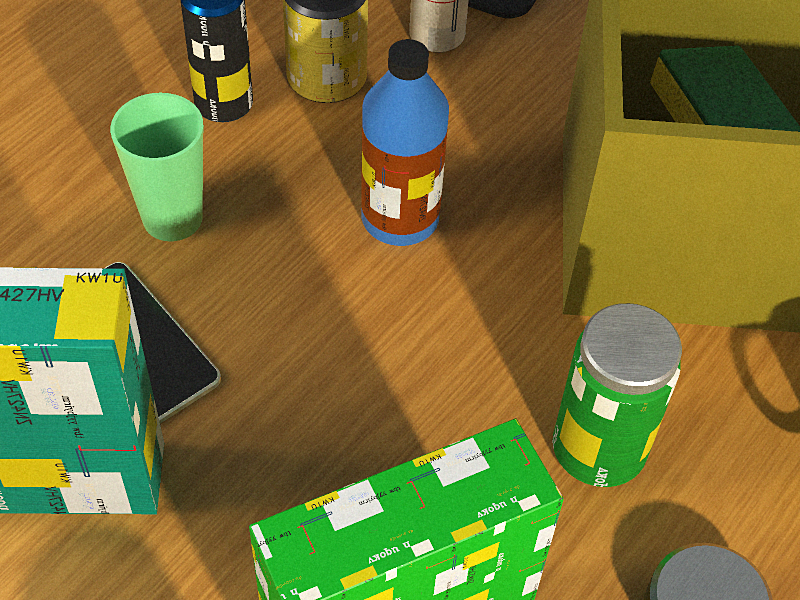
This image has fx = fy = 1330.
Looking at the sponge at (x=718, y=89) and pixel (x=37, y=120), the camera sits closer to the sponge at (x=718, y=89).
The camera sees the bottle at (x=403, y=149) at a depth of 102.4 centimetres.
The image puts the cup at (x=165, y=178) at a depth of 104.0 centimetres.
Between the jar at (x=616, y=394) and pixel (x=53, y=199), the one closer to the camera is the jar at (x=616, y=394).
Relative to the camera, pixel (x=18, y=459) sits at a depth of 90.3 centimetres.
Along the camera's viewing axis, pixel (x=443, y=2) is 120.1 centimetres out.
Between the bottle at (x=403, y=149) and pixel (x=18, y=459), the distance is 36.5 centimetres.
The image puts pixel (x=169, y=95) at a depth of 105.9 centimetres.
